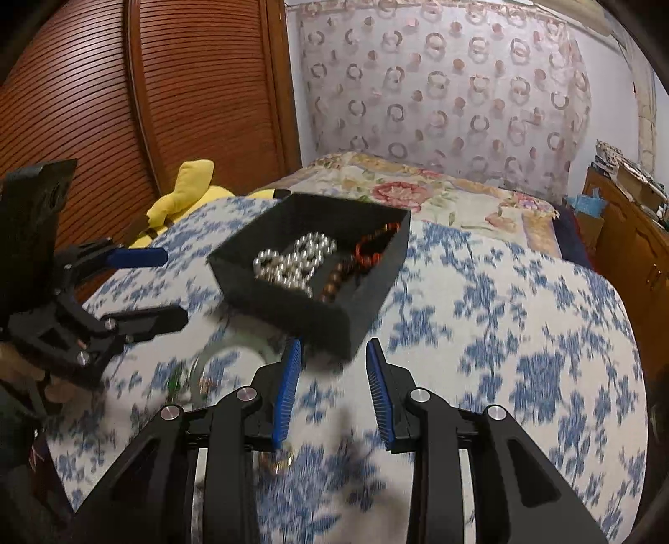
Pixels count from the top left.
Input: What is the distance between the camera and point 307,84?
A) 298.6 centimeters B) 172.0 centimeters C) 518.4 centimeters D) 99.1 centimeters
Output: B
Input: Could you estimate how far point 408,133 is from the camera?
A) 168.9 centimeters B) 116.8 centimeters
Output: A
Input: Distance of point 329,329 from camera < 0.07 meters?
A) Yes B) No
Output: B
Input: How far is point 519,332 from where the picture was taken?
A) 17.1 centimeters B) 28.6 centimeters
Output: A
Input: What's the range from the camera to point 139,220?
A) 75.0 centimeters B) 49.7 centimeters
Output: B
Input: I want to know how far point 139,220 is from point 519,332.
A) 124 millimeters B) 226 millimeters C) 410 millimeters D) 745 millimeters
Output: D
